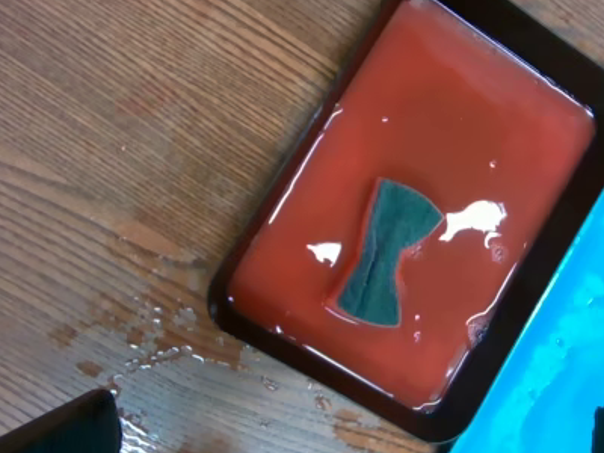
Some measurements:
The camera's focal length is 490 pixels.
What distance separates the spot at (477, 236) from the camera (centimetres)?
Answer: 33.8 cm.
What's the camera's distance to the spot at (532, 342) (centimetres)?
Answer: 34.0 cm.
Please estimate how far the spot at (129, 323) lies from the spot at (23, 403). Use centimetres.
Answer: 8.3 cm.
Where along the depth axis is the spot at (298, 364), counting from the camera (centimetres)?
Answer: 33.2 cm.
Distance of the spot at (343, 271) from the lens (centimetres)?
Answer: 33.6 cm.
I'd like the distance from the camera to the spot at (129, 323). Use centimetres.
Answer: 33.5 cm.
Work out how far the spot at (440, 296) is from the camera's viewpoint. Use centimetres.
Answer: 33.7 cm.
